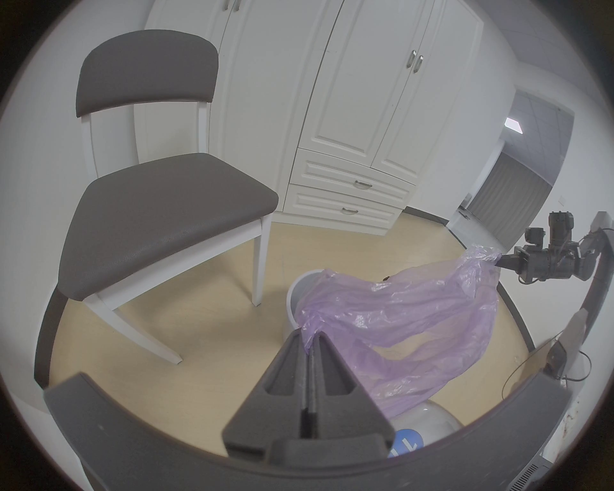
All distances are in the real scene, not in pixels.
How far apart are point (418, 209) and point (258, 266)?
208.5 centimetres

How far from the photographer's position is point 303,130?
635mm

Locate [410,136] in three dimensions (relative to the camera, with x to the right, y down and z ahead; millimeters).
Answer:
(550, -581, 687)

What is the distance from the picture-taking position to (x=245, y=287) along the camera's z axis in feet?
2.049

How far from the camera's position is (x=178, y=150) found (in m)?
0.575

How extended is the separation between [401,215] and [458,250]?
2.875 feet

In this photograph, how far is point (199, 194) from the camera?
9.93 inches

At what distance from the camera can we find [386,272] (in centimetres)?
91.3

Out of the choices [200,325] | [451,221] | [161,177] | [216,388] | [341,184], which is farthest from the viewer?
[451,221]

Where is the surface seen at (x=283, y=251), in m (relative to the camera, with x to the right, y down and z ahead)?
(-0.114, 0.026, 0.826)

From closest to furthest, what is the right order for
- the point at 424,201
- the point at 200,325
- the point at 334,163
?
the point at 200,325, the point at 334,163, the point at 424,201

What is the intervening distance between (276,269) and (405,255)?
944 mm

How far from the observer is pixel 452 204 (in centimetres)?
178.1

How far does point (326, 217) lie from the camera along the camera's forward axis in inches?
39.65

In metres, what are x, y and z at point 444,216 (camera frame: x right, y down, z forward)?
(1.981, -0.433, 1.928)

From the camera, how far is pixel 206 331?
45.8 centimetres

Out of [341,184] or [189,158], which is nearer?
[189,158]

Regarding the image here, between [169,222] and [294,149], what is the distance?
2.174 feet

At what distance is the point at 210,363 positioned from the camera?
393 mm

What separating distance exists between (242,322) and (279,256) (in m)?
0.360

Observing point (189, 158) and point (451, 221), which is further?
point (451, 221)

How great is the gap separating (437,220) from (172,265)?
8.977ft

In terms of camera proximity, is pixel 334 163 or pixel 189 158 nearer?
pixel 189 158
